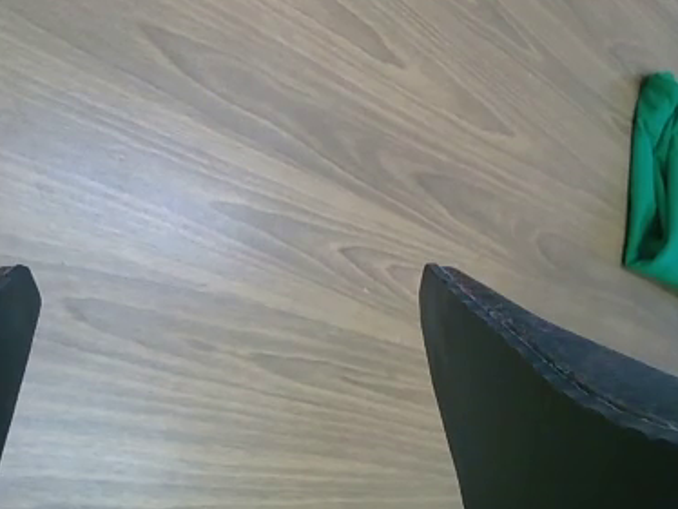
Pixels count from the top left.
Q1. Tell which is farther away: point (664, 459) or point (46, 100).
A1. Of the two, point (664, 459) and point (46, 100), the farther is point (46, 100).

Q2. Is point (22, 464) more distant from the camera than 70 cm? (Y/N)
A2. N.

Q3. What's the depth to point (383, 120)?
A3. The camera is separated from point (383, 120) by 45.0 cm.

Q4. Give the 3D distance separating point (46, 100) and point (350, 330).
A4. Measured point to point, point (46, 100) and point (350, 330) are 22.9 cm apart.

Q5. distance from camera to point (294, 214)?
A5. The camera depth at point (294, 214) is 40.4 cm.

Q6. Let me know the depth of point (350, 330).
A6. Looking through the camera, point (350, 330) is about 44.3 cm away.

